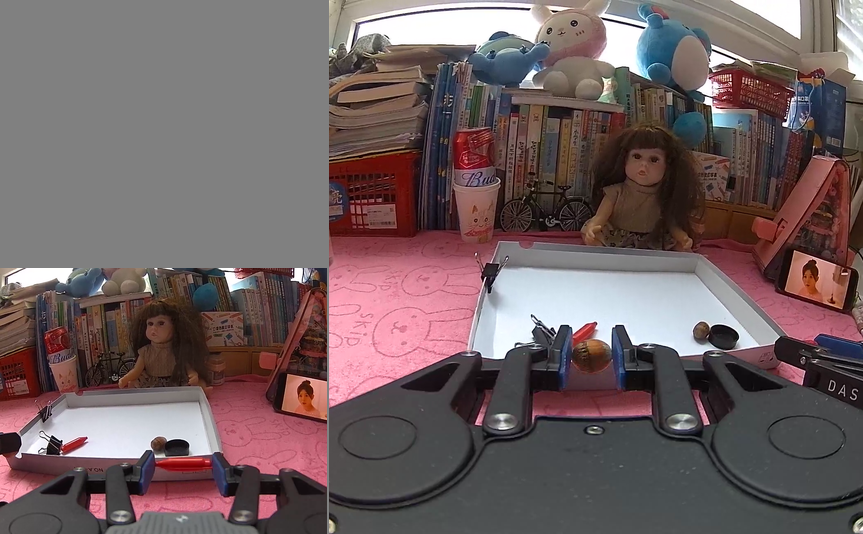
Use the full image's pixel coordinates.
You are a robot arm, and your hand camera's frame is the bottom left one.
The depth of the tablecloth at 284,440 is 28cm.
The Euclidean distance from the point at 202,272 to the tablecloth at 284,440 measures 53cm.
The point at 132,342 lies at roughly 52cm from the camera.
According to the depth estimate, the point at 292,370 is 36cm from the camera.
